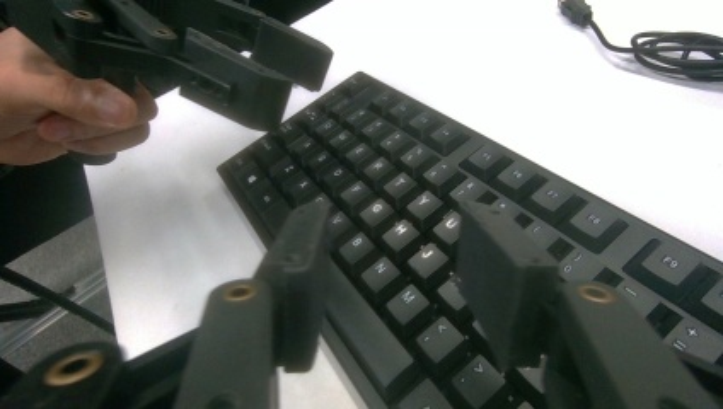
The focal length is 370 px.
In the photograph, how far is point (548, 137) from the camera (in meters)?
0.215

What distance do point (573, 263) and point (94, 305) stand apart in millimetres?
1313

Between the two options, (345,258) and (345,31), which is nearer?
(345,258)

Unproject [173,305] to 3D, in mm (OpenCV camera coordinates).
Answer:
(-105, 57, 207)

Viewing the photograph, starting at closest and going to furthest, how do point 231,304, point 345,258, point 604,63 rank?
point 231,304 → point 345,258 → point 604,63

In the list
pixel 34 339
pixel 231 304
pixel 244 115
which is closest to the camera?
pixel 231 304

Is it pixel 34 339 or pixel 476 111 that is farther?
pixel 34 339

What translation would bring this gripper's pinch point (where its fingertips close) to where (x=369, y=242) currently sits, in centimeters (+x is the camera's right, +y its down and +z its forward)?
(-0.5, 1.1, 6.2)

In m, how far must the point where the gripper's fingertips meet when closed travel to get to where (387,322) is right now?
0.059

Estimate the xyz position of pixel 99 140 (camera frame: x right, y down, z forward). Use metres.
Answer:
(-0.141, -0.034, 0.198)

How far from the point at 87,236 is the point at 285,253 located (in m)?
1.556

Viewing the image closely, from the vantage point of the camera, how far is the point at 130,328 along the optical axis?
0.671 feet

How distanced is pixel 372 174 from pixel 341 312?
0.077 metres

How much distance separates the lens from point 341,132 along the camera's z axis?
0.233m

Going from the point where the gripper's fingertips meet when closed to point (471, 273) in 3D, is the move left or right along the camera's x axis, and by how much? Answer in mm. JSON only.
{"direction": "right", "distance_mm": 18}

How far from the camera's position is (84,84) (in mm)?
149

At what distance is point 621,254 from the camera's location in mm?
141

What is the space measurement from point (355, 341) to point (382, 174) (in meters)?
0.088

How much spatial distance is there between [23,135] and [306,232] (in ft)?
0.649

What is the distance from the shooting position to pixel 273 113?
5.60 inches

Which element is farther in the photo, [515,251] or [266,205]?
[266,205]

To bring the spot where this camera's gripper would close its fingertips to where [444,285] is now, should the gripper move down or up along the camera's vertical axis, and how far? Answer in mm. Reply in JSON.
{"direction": "down", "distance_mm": 26}

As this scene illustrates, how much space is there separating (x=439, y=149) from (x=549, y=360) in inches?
5.71

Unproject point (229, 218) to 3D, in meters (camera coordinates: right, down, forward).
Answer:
(-0.085, 0.009, 0.240)

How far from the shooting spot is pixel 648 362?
0.168 feet

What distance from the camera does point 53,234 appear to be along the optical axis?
1.206 m

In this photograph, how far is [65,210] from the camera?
1206mm
